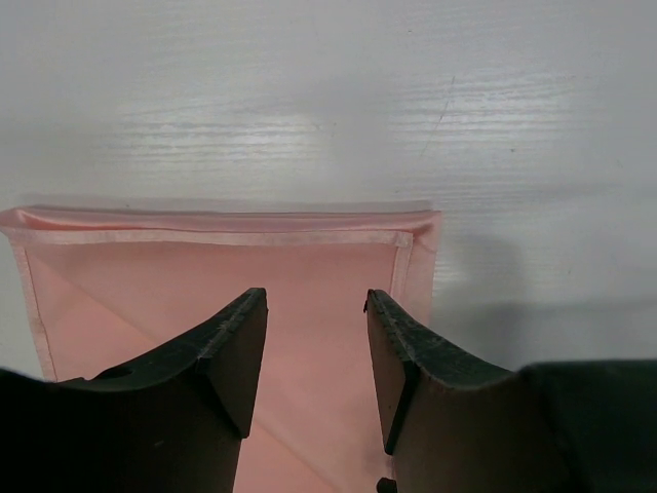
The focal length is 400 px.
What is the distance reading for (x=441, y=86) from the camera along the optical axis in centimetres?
21.5

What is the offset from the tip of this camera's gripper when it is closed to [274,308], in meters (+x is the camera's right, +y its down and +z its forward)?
(-0.029, 0.019, 0.099)

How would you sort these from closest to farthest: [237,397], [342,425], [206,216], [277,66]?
[237,397]
[277,66]
[206,216]
[342,425]

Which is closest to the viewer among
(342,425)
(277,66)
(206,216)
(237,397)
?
(237,397)

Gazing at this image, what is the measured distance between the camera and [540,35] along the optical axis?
0.681 feet

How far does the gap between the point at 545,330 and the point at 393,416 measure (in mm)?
199

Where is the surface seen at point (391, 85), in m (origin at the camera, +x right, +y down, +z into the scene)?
(0.032, -0.090, 0.216)

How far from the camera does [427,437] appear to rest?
0.065 metres

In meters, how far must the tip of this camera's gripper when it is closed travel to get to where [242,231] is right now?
0.102

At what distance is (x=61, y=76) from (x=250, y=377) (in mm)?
203

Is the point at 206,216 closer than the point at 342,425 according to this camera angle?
Yes

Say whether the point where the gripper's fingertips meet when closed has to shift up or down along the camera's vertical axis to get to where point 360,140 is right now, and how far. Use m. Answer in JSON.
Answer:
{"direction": "up", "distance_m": 0.079}

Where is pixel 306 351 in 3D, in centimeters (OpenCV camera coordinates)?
(-1.6, 6.3, 25.7)

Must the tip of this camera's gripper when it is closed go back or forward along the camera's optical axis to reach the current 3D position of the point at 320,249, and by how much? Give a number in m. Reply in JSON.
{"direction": "forward", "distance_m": 0.089}

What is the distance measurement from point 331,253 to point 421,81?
107 millimetres

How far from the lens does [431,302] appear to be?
9.79 inches

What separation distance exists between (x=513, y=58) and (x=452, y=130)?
4.8 centimetres

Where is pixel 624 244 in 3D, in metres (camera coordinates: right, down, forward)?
(0.175, -0.004, 0.237)

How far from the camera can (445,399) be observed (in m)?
0.054

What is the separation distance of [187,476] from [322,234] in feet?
0.559

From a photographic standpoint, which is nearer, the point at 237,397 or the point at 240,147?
the point at 237,397

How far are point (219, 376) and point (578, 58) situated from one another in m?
0.236

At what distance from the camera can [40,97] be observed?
0.219m

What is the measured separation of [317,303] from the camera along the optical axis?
0.812 feet

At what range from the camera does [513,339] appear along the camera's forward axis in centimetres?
25.5

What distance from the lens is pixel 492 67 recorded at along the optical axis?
8.35 inches
